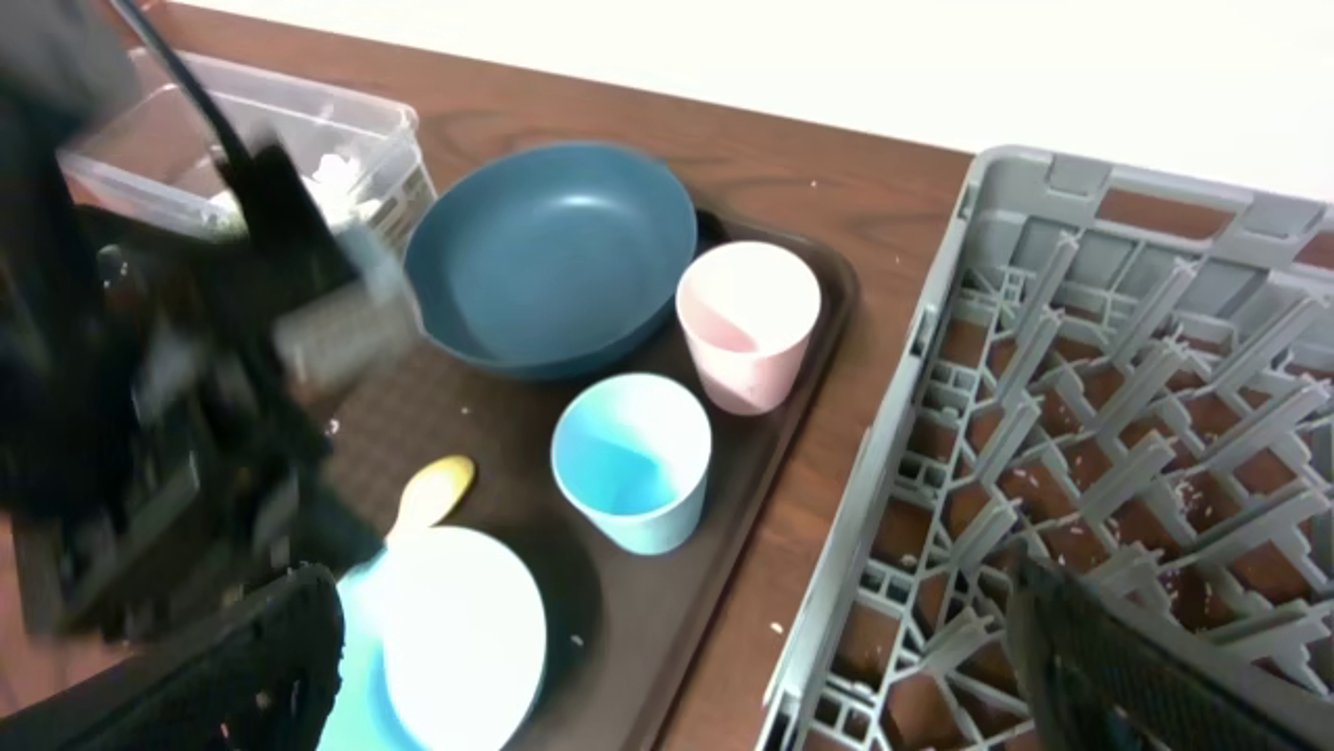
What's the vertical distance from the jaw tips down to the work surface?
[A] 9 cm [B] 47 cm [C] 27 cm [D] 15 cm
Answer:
C
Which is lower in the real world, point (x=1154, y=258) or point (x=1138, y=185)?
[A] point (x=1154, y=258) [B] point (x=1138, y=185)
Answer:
A
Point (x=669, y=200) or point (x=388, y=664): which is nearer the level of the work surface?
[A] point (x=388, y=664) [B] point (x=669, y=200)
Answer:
A
